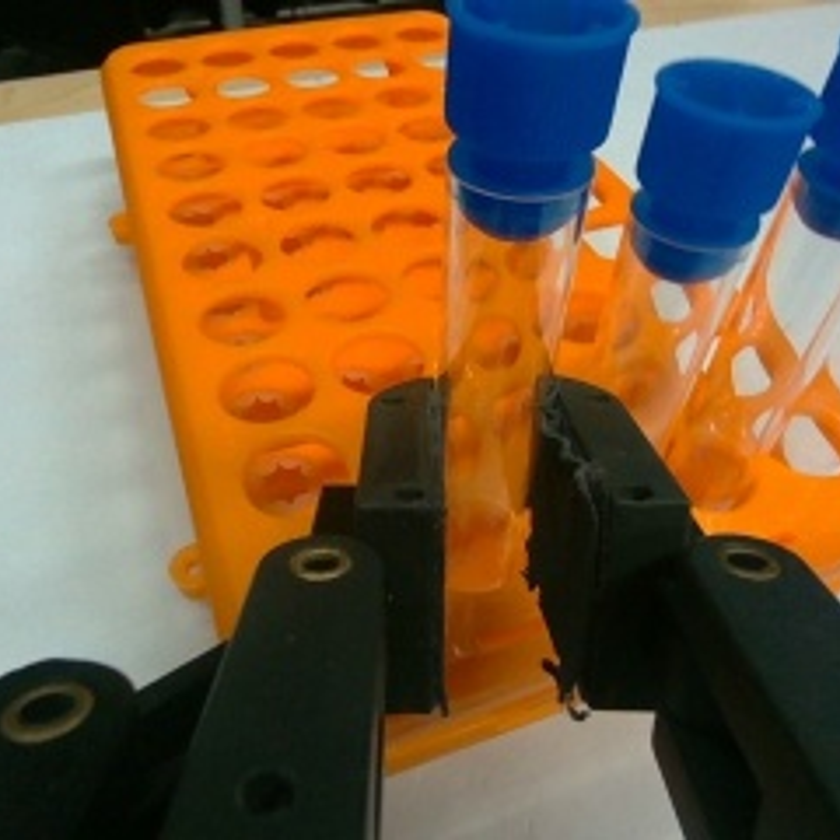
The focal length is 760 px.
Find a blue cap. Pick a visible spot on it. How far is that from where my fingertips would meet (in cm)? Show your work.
Where the fingertips would meet: pixel (481, 471), depth ≈ 11.4 cm
Blue cap: pixel (733, 113), depth ≈ 7.6 cm
Ahead = object depth − fingertip depth = 7.6 − 11.4 = -3.8 cm
Right of the fingertips ≈ 2.2 cm
Down from the fingertips ≈ -3.8 cm
Distance = √(ahead² + right² + down²) = √((-3.8)² + 2.2² + (-3.8)²) = 5.8 cm
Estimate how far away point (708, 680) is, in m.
0.065
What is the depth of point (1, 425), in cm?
20.4
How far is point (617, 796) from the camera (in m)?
0.142
